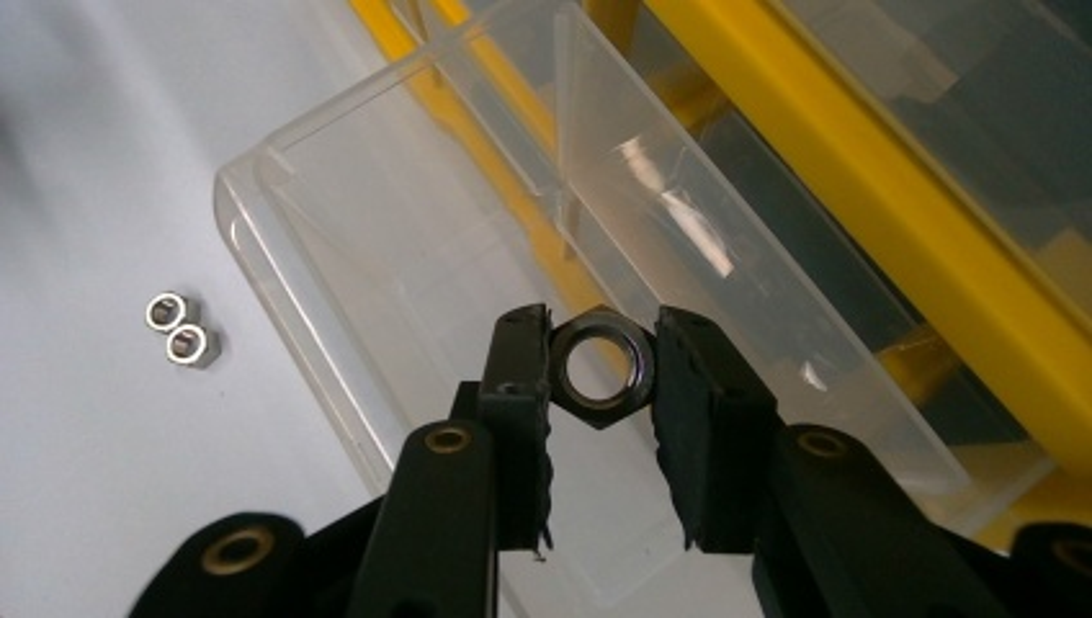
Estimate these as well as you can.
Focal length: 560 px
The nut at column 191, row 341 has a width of one inch.
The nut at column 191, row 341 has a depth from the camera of eleven inches.
